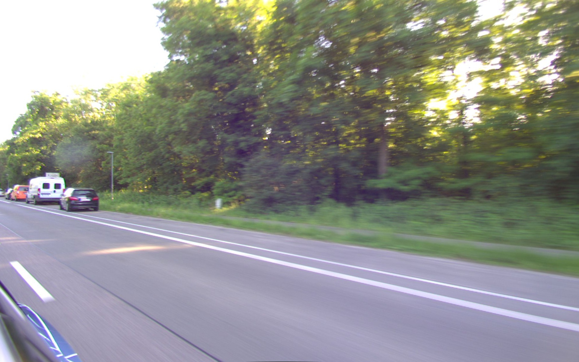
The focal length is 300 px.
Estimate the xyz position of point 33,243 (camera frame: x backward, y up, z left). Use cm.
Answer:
(-806, -166, 673)

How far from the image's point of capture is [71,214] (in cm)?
1834

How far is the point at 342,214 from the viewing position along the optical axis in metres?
13.2

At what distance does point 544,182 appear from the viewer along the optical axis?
10855mm

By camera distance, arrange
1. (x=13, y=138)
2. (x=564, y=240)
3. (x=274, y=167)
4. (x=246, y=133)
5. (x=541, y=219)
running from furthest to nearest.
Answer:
(x=13, y=138) > (x=246, y=133) > (x=274, y=167) > (x=541, y=219) > (x=564, y=240)

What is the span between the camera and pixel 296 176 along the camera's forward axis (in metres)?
16.1

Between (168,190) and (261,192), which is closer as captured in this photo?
(261,192)

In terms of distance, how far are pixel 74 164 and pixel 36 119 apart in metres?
33.9

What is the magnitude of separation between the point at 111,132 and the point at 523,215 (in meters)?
40.3

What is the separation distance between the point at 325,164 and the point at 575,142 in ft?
31.3

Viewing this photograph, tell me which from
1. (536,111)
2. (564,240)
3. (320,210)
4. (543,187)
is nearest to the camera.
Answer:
(564,240)

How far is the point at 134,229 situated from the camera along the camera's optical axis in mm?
11108

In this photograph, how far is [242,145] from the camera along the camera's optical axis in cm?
2047

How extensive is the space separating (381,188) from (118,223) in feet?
40.3

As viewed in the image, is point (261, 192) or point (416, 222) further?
point (261, 192)

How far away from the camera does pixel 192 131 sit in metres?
20.7

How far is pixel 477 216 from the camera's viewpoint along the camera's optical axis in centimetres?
1093

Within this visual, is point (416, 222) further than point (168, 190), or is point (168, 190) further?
point (168, 190)

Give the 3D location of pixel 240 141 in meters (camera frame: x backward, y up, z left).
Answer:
(-19.00, 2.38, 2.81)

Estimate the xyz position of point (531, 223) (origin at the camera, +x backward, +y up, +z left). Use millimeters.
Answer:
(-9782, -1374, -8028)

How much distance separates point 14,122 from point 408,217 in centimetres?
8336

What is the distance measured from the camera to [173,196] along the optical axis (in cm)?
2421

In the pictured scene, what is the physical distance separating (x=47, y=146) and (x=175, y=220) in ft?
197
